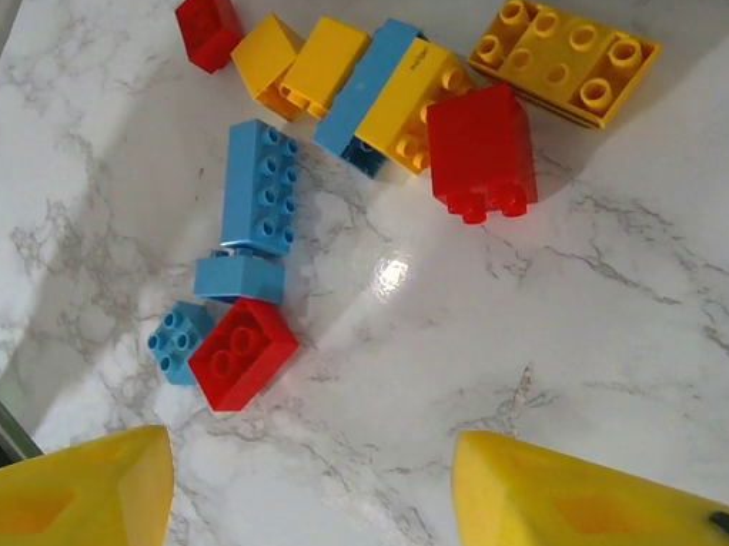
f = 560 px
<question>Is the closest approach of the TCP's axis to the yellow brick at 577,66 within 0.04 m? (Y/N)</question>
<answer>N.</answer>
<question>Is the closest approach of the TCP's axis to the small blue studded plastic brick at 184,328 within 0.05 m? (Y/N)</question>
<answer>N.</answer>
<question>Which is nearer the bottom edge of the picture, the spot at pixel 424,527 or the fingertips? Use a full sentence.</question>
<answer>The spot at pixel 424,527 is closer to the bottom edge than the fingertips.</answer>
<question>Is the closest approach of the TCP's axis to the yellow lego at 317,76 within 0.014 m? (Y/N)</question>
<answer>N.</answer>
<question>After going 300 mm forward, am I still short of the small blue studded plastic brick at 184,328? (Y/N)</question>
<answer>N.</answer>
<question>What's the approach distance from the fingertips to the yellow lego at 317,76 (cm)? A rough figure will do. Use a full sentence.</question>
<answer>Only counting the approach direction, the yellow lego at 317,76 is forward of the fingertip plane by 20 cm.</answer>
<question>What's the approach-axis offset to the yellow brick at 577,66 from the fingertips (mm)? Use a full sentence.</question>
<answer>Measured along the approach axis, the fingertips are short of the yellow brick at 577,66 by 143 mm.</answer>
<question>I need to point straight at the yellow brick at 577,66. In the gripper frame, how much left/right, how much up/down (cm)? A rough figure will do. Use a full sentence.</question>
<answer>The alignment correction needed for the yellow brick at 577,66 in the gripper's own frame is 10 cm to the right and 4 cm up.</answer>
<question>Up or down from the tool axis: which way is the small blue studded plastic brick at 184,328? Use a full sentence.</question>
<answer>To aim directly at the small blue studded plastic brick at 184,328, the end effector must shift, in its own frame, down.</answer>
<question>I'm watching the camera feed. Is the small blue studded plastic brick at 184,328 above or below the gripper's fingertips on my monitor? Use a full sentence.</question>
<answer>The small blue studded plastic brick at 184,328 appears above the gripper's fingertips in the picture.</answer>
